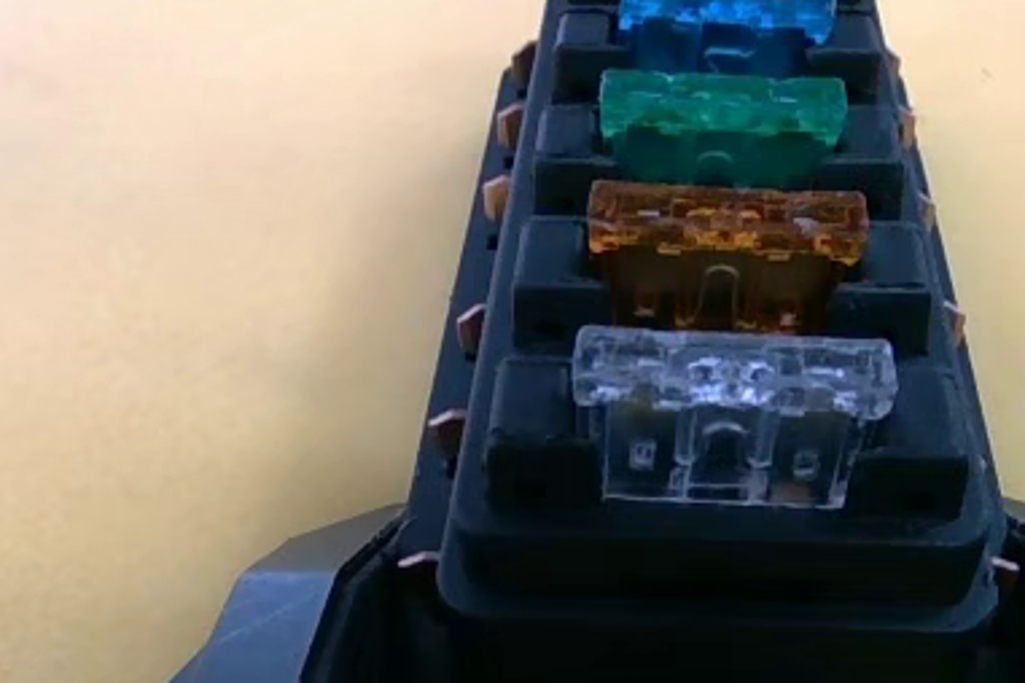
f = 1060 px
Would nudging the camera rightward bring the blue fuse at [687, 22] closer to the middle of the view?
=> yes
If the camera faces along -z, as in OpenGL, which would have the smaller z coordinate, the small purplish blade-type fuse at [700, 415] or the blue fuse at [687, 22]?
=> the blue fuse
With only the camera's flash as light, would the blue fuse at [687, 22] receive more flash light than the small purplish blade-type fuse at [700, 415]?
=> no
